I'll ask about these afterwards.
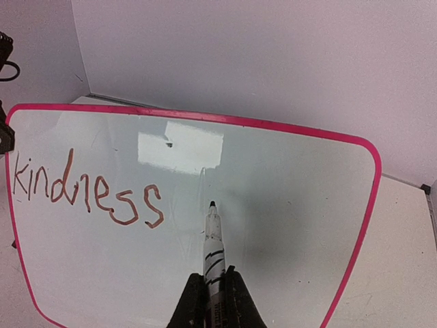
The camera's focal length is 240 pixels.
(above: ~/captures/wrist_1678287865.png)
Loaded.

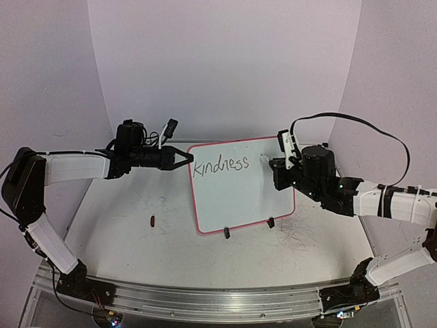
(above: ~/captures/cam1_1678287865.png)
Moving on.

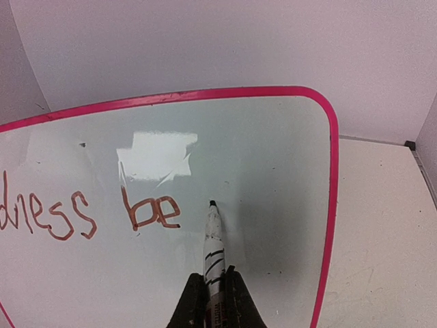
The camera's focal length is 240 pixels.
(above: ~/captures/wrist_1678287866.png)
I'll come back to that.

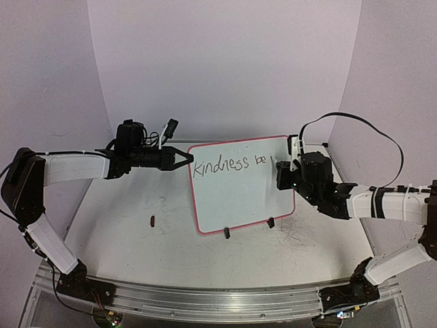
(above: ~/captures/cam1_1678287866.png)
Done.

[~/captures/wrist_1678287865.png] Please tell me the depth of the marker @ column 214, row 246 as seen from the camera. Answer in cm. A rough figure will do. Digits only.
11

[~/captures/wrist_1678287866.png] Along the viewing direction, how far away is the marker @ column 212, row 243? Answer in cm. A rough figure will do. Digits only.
11

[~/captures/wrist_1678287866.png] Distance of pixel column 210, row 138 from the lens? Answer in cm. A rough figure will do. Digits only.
13

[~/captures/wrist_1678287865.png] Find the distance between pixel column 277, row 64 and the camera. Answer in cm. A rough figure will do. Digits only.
47

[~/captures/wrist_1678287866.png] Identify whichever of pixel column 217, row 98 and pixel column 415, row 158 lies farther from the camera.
pixel column 415, row 158

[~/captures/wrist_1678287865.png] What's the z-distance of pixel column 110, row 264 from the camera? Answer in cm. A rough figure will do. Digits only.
18

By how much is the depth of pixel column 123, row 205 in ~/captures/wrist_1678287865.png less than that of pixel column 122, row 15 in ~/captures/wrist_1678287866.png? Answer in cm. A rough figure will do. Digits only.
27

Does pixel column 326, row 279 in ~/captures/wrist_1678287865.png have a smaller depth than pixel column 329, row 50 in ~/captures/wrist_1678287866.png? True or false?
true

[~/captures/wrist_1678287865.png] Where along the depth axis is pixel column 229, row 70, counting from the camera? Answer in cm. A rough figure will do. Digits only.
53

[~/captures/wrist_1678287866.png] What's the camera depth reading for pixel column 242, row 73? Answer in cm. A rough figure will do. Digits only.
48

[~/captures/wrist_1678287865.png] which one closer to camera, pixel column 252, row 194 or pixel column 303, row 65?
pixel column 252, row 194

